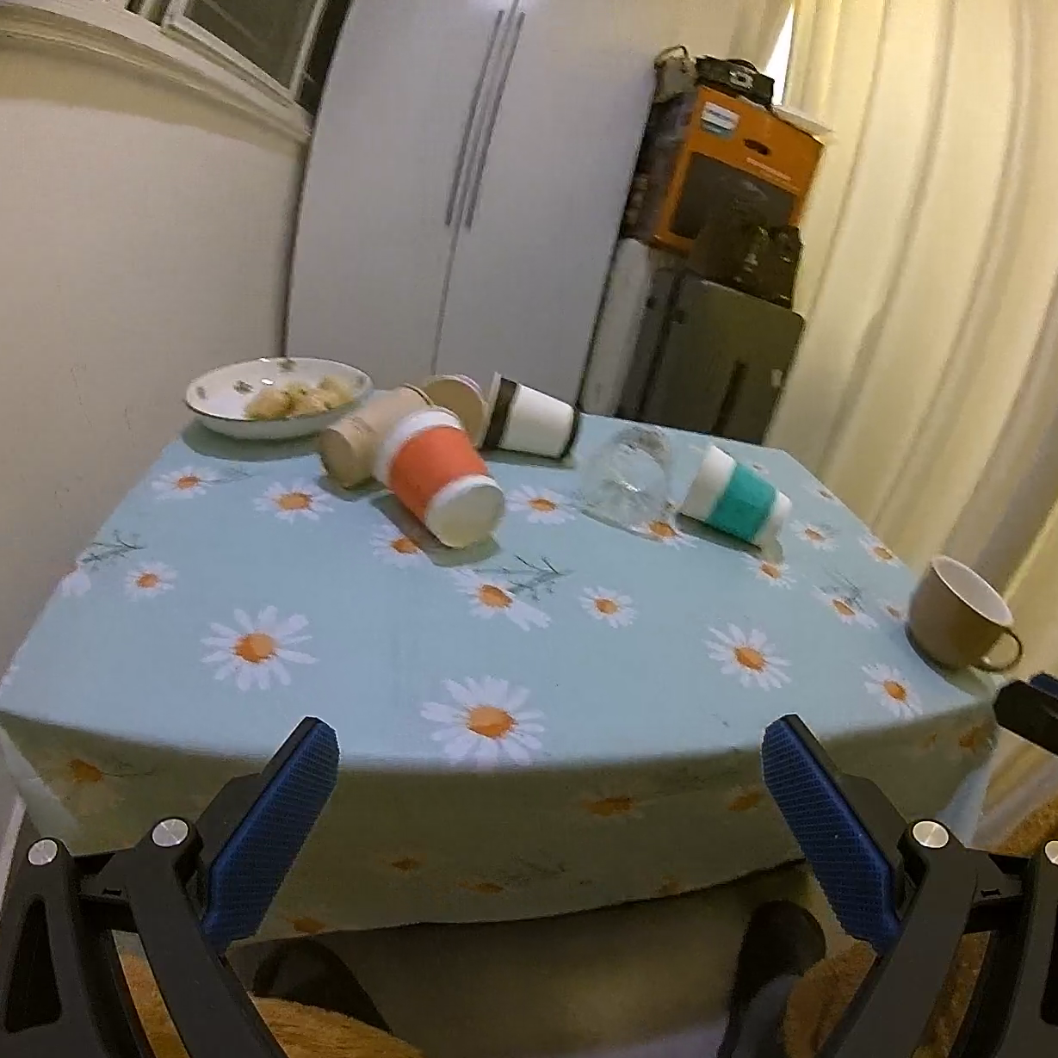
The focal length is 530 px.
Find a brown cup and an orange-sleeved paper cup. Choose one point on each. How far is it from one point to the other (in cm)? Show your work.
Brown cup: at (960, 615), depth: about 34.5 cm
Orange-sleeved paper cup: at (429, 463), depth: about 34.8 cm
Difference across the image: about 43.4 cm
Depth difference = 34.8 - 34.5 = 0.3 cm
Straight-line distance = sqrt(difference across the image^2 + depth difference^2) = sqrt(43.4^2 + 0.3^2) = 43.4 cm
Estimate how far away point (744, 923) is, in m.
0.564
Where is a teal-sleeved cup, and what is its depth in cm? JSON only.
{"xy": [730, 494], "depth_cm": 43.9}
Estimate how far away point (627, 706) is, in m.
0.283
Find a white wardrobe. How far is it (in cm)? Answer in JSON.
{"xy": [476, 137], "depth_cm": 117.9}
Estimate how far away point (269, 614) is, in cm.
27.5
